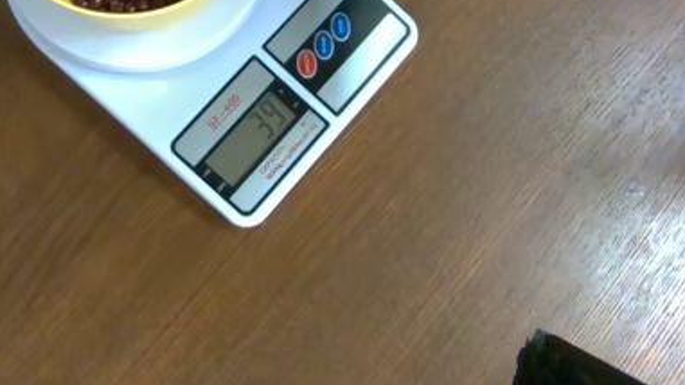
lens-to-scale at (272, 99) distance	30.8 cm
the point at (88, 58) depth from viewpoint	27.6 cm
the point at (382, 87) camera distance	34.1 cm
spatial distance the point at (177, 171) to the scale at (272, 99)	6.3 cm
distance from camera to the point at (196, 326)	30.3 cm
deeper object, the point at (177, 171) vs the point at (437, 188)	the point at (437, 188)
